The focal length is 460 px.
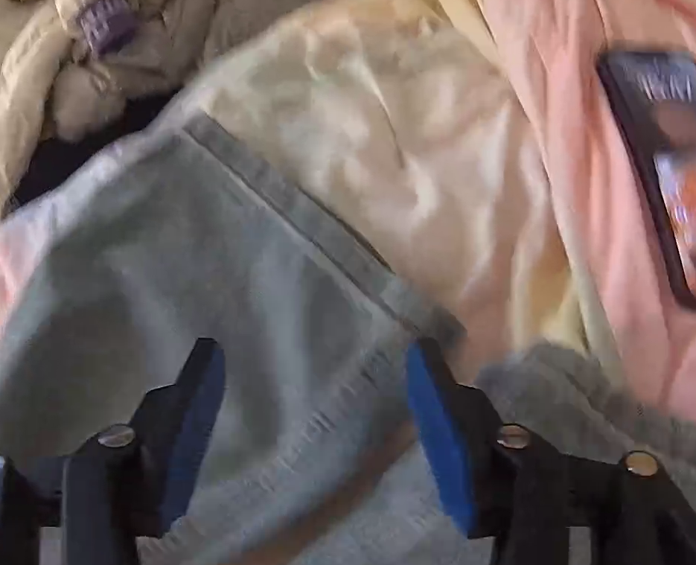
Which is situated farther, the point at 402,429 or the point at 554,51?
the point at 554,51

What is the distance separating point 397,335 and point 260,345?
0.065 meters

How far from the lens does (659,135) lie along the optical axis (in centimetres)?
18.9

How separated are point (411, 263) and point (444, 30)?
18.9 centimetres

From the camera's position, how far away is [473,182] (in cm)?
23.7

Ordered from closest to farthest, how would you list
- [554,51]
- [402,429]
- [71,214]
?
1. [402,429]
2. [554,51]
3. [71,214]

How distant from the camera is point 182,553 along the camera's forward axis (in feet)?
0.542

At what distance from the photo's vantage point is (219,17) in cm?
59.4

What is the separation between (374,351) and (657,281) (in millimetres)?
134

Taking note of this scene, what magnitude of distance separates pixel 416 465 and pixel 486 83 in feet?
0.764

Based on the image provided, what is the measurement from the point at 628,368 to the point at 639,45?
19.2cm

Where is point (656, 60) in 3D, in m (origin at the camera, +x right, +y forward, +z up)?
(0.187, 0.201, 0.122)

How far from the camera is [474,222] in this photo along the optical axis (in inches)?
8.95

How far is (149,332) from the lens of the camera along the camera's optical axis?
8.88 inches

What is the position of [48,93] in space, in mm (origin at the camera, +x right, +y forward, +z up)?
(-475, 563, 291)

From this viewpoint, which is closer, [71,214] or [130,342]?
[130,342]

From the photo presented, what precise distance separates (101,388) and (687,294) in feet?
0.960

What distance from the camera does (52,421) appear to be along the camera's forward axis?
20.0cm

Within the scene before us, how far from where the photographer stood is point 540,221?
8.44 inches

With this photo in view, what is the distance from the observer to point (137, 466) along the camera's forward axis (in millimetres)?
69

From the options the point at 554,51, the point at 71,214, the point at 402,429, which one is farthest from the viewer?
the point at 71,214

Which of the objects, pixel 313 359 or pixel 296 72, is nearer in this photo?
pixel 313 359

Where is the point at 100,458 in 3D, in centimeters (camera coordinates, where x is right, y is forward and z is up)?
(-4.1, 6.6, -3.2)
